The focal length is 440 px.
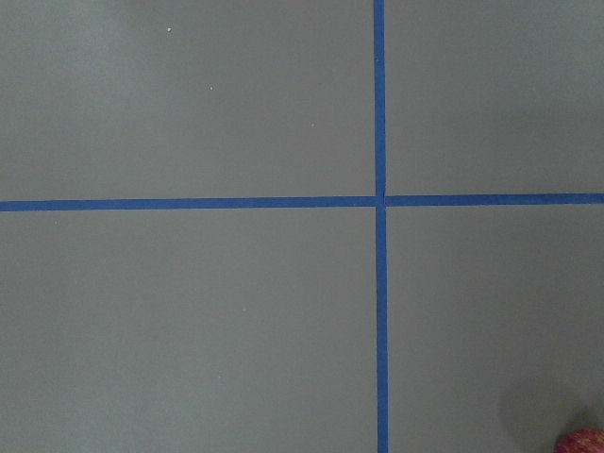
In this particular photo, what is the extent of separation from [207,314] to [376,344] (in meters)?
0.16

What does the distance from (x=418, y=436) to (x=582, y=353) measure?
0.17 meters

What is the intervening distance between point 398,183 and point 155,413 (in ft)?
1.04

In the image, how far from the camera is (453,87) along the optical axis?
406mm

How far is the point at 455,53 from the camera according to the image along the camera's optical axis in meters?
0.41

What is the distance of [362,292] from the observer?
1.341 feet

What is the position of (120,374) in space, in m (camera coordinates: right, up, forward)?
(-0.173, -0.139, 0.417)

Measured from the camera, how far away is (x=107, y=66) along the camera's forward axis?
41.9 centimetres

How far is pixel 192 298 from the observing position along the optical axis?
0.41 meters

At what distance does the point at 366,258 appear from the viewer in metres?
0.41

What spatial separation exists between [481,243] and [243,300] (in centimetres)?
22.8

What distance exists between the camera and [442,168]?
406 mm

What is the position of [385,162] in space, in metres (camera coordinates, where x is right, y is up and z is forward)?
(0.078, 0.061, 0.408)

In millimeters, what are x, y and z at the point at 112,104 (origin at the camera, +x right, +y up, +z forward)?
(-181, 119, 418)

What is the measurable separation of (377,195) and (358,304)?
0.337 feet

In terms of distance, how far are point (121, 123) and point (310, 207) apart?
198mm

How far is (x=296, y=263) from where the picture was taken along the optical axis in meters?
0.41

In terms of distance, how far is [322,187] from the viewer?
0.41 metres
